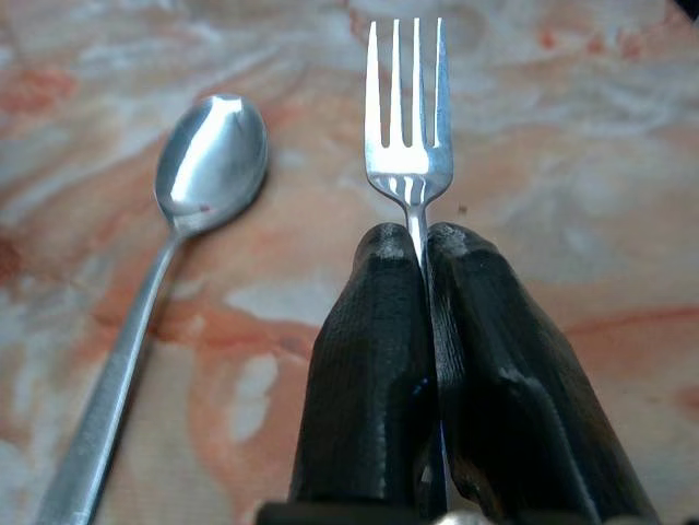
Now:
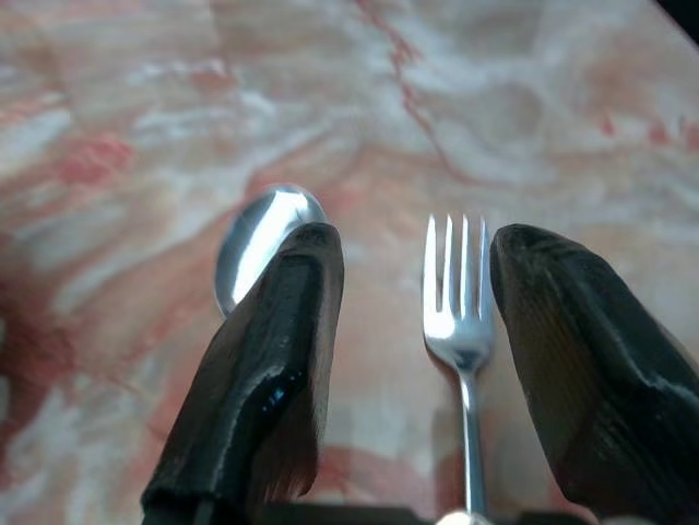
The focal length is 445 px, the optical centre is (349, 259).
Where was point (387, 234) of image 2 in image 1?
[327, 142]
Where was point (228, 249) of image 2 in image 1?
[168, 157]
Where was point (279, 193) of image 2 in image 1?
[216, 101]
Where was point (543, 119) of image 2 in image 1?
[486, 36]
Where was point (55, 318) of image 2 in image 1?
[1, 230]
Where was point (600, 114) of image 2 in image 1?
[541, 29]
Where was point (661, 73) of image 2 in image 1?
out of view
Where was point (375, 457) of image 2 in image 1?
[306, 326]
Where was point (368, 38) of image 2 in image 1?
out of view
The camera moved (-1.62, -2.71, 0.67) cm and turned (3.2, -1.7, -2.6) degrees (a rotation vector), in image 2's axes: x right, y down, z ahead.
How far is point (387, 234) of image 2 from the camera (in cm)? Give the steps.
In image 1: (327, 142)
Lens distortion: small
With the camera's turn undone = (327, 142) rotated by (-3.2, 1.7, 2.6) degrees = (345, 168)
Parallax in y = 168 - 234 = -66 px
Pixels from centre = 168 - 259 = -91 px
Depth = (focal length × move down - pixels from centre × move ahead) / parallax = (445 × (-2.71) - (-91) × 0.67) / (-66) = (-1205.95 - (-60.97)) / (-66) = -1144.98 / (-66) = 17.3 cm
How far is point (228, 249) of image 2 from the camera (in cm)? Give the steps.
In image 1: (168, 157)
Lens distortion: small
With the camera's turn undone = (168, 157) rotated by (-3.2, 1.7, 2.6) degrees = (189, 176)
Parallax in y = 176 - 249 = -73 px
Pixels from centre = 176 - 259 = -83 px
Depth = (focal length × move down - pixels from centre × move ahead) / parallax = (445 × (-2.71) - (-83) × 0.67) / (-73) = (-1205.95 - (-55.61)) / (-73) = -1150.34 / (-73) = 15.8 cm
